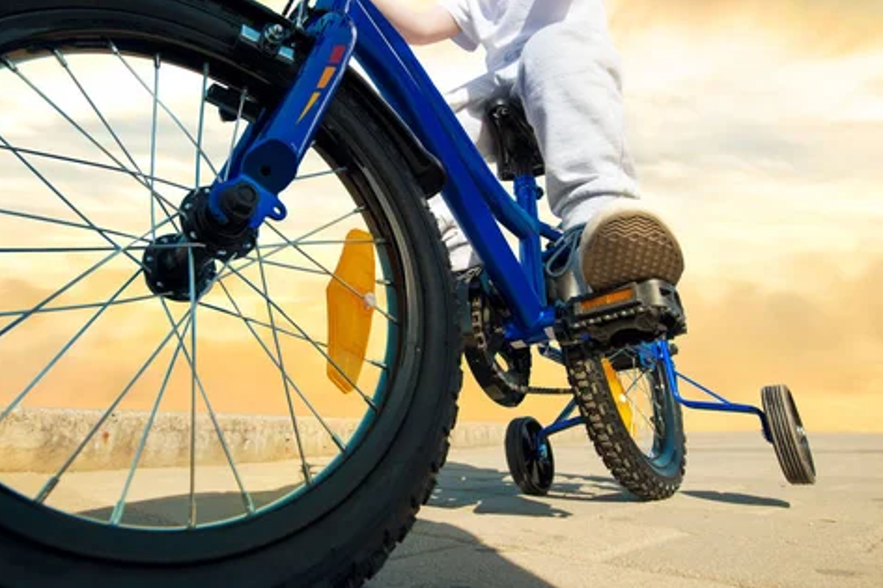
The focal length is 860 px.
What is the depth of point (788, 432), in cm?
118.2
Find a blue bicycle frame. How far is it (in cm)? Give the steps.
Location: (424, 120)
Edges: (305, 60), (551, 307)
Size in pixels = √((551 − 305)² + (307 − 60)²) = 349 px
True size ≈ 30.6 cm
Depth = focal length × true size ÷ size in pixels = 860 × 30.6 ÷ 349 = 75.4 cm
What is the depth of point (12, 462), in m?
1.156
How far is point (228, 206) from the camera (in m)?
0.562
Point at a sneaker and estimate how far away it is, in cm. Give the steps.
Location: (628, 247)
Edges: (581, 245), (680, 251)
Size in pixels = √((680 − 581)² + (251 − 245)²) = 99 px
True size ≈ 8.5 cm
Depth = focal length × true size ÷ size in pixels = 860 × 8.5 ÷ 99 = 73.8 cm
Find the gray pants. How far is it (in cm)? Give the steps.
Location: (559, 126)
Edges: (467, 267), (594, 42)
Size in pixels = √((594 − 467)² + (267 − 42)²) = 258 px
True size ≈ 25.9 cm
Depth = focal length × true size ÷ size in pixels = 860 × 25.9 ÷ 258 = 86.3 cm
